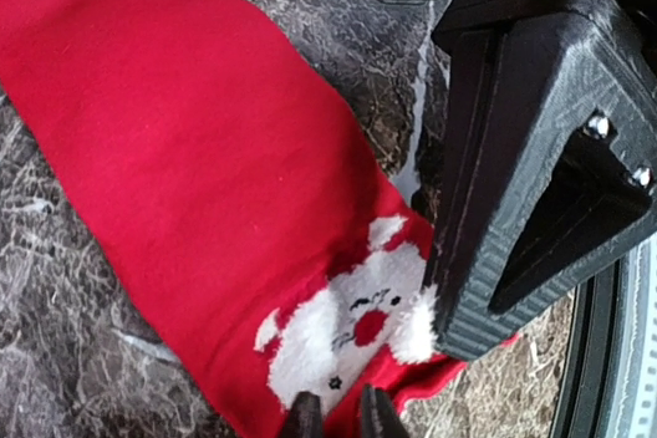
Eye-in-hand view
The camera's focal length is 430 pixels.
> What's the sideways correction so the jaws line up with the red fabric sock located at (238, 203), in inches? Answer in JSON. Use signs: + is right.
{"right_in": -1.0}
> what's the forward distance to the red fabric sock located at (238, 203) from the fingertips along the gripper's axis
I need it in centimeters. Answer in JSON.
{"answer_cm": 3.4}
